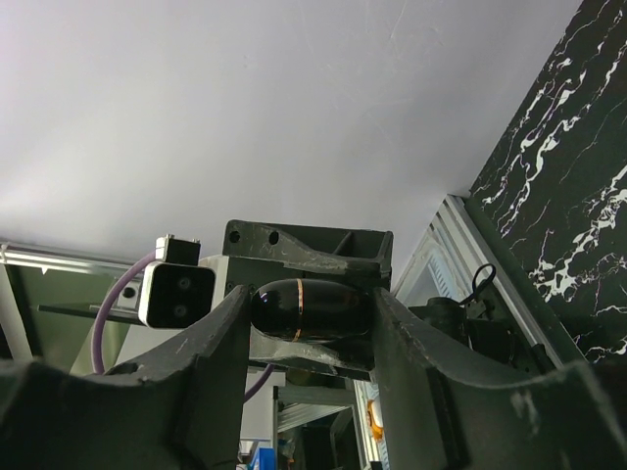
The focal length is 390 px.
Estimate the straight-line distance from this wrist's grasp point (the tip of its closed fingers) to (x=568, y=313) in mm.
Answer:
420

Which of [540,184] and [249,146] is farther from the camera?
[249,146]

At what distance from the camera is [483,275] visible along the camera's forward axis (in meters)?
0.588

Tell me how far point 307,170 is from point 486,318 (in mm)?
379

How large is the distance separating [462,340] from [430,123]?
361 millimetres

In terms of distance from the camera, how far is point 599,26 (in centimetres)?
46.1

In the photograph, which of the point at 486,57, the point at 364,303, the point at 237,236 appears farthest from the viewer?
the point at 486,57

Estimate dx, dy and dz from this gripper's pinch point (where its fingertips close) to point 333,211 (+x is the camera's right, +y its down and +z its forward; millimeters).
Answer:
(33, -74, 597)

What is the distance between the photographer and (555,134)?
500 mm

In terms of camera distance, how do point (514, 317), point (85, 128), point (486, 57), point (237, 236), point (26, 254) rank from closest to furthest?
1. point (237, 236)
2. point (514, 317)
3. point (486, 57)
4. point (85, 128)
5. point (26, 254)

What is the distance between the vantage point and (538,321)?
0.484 m

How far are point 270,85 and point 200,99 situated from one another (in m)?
0.112

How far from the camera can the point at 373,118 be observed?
2.056 ft

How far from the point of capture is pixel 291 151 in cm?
65.9

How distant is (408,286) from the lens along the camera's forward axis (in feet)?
2.747

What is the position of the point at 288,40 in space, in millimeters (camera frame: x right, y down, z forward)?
(-41, -283, 543)

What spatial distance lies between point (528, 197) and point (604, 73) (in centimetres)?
16.6

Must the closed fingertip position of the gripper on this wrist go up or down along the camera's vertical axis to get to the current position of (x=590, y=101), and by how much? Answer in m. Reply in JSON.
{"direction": "up", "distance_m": 0.185}

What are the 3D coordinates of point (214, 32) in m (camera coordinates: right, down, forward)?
(-0.144, -0.288, 0.531)

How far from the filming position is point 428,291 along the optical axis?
0.750 metres

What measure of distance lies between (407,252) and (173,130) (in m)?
0.518

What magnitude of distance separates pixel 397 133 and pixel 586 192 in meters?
0.298

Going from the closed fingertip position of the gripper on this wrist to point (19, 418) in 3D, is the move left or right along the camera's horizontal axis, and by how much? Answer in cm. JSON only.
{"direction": "left", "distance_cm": 2.3}

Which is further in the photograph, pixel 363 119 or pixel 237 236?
pixel 363 119

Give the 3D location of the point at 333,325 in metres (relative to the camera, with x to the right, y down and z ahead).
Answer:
(0.006, 0.030, 0.132)

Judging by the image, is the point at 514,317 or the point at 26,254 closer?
the point at 514,317

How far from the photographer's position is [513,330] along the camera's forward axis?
19.87 inches
